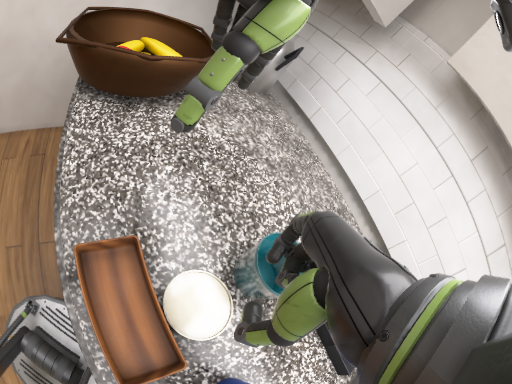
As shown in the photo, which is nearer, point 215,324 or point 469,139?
point 215,324

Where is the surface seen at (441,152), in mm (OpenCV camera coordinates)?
(633, -135, 483)

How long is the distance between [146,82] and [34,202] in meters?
1.17

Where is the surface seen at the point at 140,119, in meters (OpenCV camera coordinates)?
(-0.245, -0.154, 0.367)

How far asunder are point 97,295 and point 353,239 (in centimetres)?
28.2

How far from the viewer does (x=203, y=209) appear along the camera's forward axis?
13.71 inches

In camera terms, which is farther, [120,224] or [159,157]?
[159,157]

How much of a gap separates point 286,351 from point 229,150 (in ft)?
1.44

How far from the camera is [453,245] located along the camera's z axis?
46.0 cm

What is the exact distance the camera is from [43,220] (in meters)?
0.70

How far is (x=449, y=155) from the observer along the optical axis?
0.46 meters

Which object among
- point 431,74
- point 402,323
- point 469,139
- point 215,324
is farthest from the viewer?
point 431,74

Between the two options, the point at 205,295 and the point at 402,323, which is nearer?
the point at 402,323

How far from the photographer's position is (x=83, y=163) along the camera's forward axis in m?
0.25

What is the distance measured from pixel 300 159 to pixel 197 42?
1.760 ft

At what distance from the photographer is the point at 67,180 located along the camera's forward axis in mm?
221

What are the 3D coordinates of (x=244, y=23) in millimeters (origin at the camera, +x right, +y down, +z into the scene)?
(-6, -88, 81)

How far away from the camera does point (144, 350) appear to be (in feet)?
0.57

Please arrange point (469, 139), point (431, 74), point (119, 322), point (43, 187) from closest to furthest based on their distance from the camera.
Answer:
point (119, 322), point (469, 139), point (431, 74), point (43, 187)

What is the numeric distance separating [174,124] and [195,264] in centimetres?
23.5

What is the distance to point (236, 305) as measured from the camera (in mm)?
284

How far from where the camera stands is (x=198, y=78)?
0.326 feet

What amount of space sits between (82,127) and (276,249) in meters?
0.40
